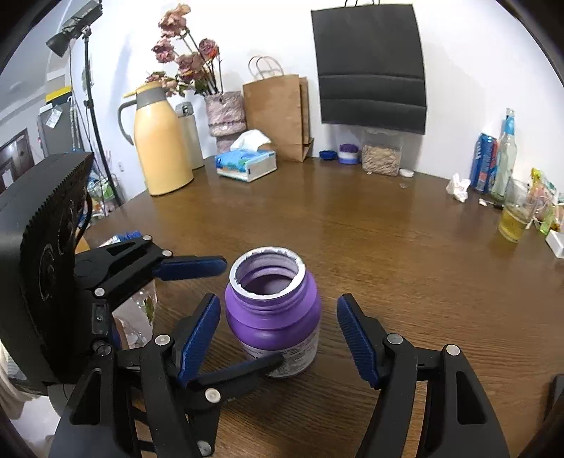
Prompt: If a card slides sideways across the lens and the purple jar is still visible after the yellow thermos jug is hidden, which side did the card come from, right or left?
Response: left

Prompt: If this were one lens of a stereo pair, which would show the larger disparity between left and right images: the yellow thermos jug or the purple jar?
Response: the purple jar

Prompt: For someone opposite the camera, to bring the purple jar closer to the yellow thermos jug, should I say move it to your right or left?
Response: right

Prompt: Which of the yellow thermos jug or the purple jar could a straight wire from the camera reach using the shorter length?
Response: the purple jar

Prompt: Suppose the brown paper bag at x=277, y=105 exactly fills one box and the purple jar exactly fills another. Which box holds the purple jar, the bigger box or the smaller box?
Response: the smaller box

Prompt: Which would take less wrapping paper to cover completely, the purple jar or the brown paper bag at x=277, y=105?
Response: the purple jar

